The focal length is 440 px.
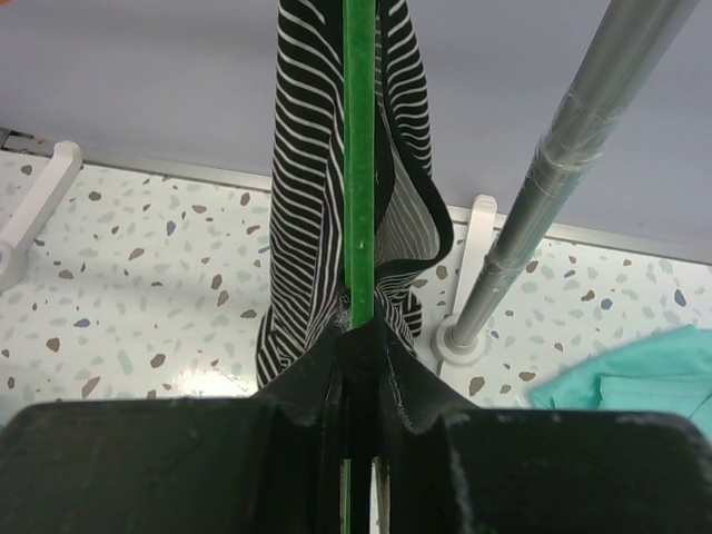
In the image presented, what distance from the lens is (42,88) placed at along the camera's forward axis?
529 mm

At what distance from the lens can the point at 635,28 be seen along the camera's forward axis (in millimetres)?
117

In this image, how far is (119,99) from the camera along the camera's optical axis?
0.519m

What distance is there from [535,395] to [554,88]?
0.305m

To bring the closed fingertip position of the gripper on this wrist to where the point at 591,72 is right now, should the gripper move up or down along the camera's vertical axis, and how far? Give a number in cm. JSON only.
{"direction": "up", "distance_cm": 8.1}

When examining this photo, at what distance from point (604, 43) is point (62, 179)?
0.664 meters

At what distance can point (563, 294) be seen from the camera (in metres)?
0.525

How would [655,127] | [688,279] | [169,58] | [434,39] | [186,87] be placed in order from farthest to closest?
[688,279]
[186,87]
[169,58]
[655,127]
[434,39]

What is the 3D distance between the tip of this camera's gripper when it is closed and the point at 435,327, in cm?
37.6

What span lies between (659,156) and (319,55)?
381 mm

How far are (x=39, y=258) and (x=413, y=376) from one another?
0.633 metres

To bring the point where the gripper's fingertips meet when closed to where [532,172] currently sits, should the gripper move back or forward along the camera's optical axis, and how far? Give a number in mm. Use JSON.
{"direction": "forward", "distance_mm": 39}

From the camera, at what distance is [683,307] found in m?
0.516

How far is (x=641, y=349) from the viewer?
0.483m

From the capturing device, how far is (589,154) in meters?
0.162

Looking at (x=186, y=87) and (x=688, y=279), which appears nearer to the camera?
(x=186, y=87)

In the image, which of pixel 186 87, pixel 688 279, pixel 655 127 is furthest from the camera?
pixel 688 279

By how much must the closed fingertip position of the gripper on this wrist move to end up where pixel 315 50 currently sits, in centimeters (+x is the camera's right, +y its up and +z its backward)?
(-2.3, 12.7, -6.3)

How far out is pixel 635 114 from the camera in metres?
0.390

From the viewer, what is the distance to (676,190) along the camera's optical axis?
47.2cm

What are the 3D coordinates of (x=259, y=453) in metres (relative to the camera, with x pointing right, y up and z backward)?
(-0.008, -0.014, -0.033)

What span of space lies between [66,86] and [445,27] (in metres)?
0.454

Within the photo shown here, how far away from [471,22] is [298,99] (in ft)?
0.644

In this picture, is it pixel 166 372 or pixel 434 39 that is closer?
pixel 434 39

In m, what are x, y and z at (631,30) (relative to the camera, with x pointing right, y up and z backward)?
(0.073, 0.067, -0.119)

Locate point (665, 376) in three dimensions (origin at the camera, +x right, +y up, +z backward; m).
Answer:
(0.330, -0.113, -0.474)

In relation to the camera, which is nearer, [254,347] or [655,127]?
[655,127]
